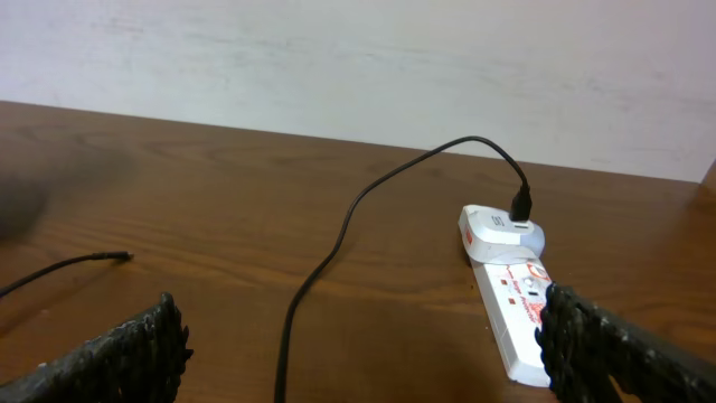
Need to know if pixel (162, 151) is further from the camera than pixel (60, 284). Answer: yes
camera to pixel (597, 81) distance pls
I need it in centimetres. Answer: 54.8cm
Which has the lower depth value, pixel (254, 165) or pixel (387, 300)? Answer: pixel (387, 300)
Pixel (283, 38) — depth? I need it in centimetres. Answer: 54.4cm
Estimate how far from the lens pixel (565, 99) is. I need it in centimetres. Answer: 56.4cm
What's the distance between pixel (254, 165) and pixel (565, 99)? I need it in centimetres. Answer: 48.7cm
